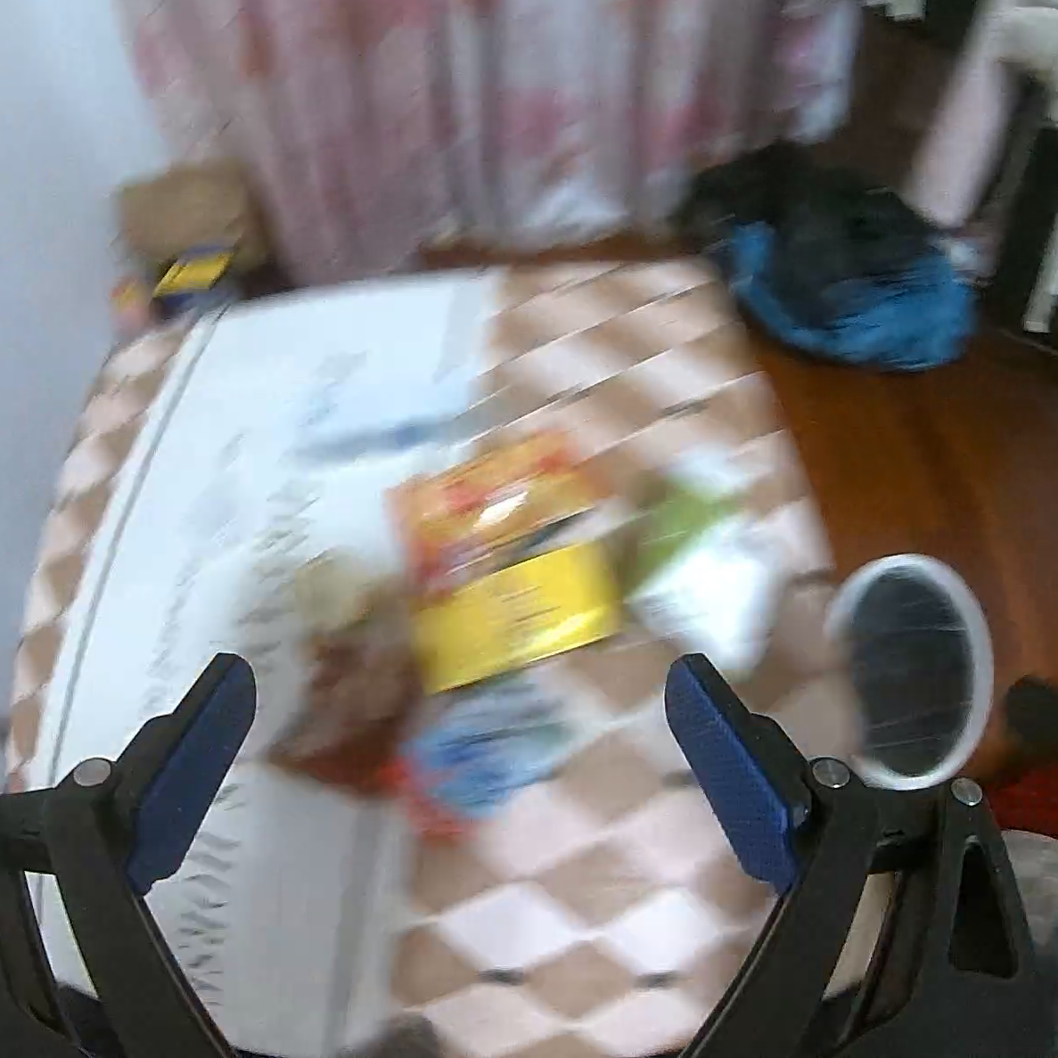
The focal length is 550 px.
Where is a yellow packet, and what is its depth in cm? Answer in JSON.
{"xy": [515, 613], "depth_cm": 27.0}
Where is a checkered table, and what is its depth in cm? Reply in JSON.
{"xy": [586, 836], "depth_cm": 22.7}
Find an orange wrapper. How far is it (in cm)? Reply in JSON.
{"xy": [497, 497], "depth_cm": 30.4}
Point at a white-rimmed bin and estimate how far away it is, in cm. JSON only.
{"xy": [912, 676], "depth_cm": 42.4}
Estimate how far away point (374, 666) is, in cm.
27.7
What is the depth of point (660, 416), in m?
0.337
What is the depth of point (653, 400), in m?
0.343
